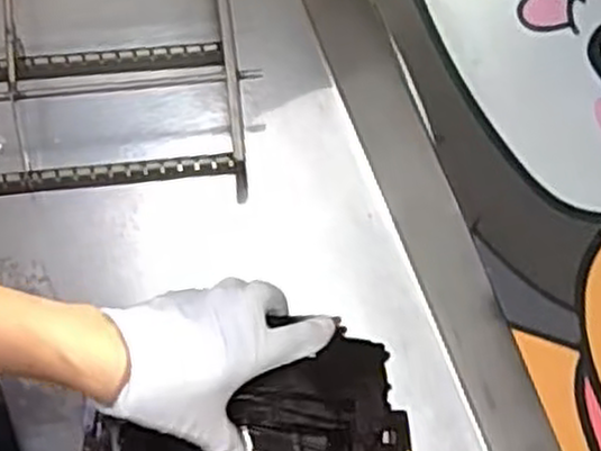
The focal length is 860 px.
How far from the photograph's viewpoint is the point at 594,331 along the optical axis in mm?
467

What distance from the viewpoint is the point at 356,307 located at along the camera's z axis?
0.612 metres

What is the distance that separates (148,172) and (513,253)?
0.272 meters

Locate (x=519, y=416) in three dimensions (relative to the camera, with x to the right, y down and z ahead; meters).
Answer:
(0.148, 0.131, 0.588)

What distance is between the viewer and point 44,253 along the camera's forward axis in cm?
60.2

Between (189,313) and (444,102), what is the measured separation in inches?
7.63

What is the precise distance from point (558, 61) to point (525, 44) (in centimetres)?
2.2

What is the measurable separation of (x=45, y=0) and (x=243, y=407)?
0.337m

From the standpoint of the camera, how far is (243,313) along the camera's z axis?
529mm

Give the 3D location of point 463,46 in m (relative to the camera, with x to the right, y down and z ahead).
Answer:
(0.094, -0.103, 0.511)

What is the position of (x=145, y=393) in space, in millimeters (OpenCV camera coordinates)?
(-87, 94, 474)

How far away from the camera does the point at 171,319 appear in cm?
50.9

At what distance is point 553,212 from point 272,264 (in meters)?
0.210

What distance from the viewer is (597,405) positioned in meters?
0.461

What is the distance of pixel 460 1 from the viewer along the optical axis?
517 millimetres

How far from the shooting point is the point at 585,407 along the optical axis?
0.462 metres

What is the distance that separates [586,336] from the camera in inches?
18.36
